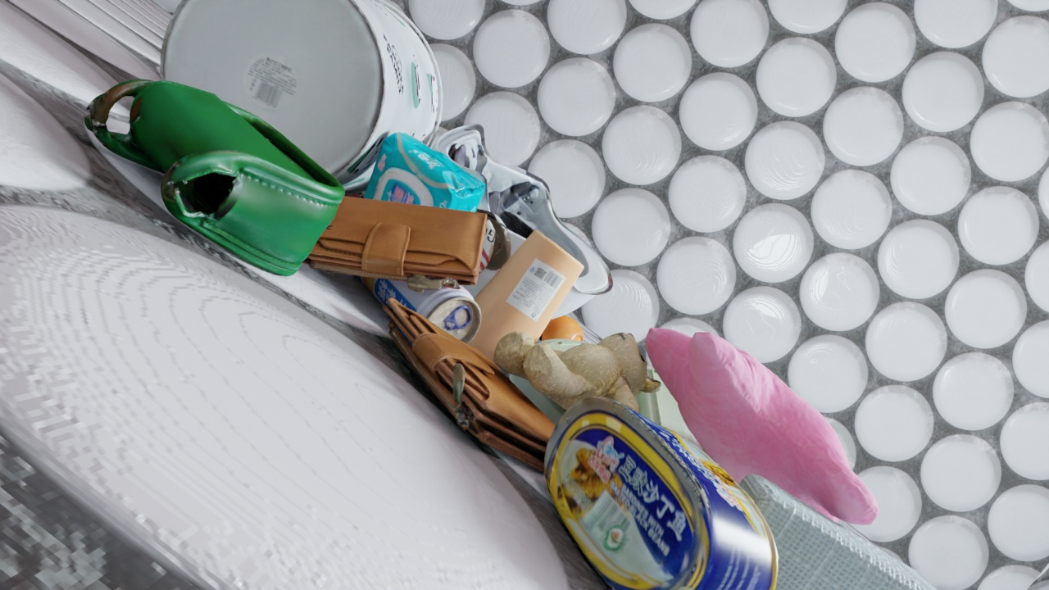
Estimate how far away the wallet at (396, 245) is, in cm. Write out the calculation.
Endpoints: (316, 242), (480, 262)
True size ≈ 12.2 cm
Size in pixels = √((480 − 316)² + (262 − 242)²) = 165 px
Focal length ≈ 750 px
Depth = focal length × true size ÷ size in pixels = 750 × 12.2 ÷ 165 = 55.5 cm
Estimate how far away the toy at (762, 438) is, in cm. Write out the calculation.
Endpoints: (647, 332), (867, 524)
True size ≈ 21.2 cm
Size in pixels = √((867 − 647)² + (524 − 332)²) = 292 px
Depth = focal length × true size ÷ size in pixels = 750 × 21.2 ÷ 292 = 54.5 cm
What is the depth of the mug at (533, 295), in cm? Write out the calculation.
Endpoints: (560, 247), (479, 351)
True size ≈ 12.3 cm
Size in pixels = √((560 − 479)² + (351 − 247)²) = 132 px
Depth = focal length × true size ÷ size in pixels = 750 × 12.3 ÷ 132 = 69.9 cm
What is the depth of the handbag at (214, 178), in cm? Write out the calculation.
Endpoints: (94, 98), (317, 242)
True size ≈ 16.2 cm
Size in pixels = √((317 − 94)² + (242 − 98)²) = 265 px
Depth = focal length × true size ÷ size in pixels = 750 × 16.2 ÷ 265 = 45.8 cm
